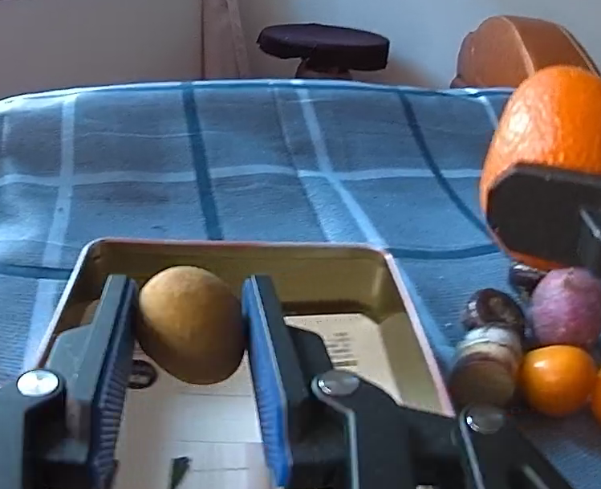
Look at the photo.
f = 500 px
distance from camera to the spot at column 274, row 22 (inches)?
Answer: That's 95.9 inches.
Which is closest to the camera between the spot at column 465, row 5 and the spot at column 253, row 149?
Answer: The spot at column 253, row 149, I think.
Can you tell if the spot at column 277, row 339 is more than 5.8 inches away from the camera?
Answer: no
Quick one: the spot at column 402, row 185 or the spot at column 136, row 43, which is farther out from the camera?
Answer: I'd go with the spot at column 136, row 43.
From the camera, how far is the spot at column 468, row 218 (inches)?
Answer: Depth: 14.8 inches.
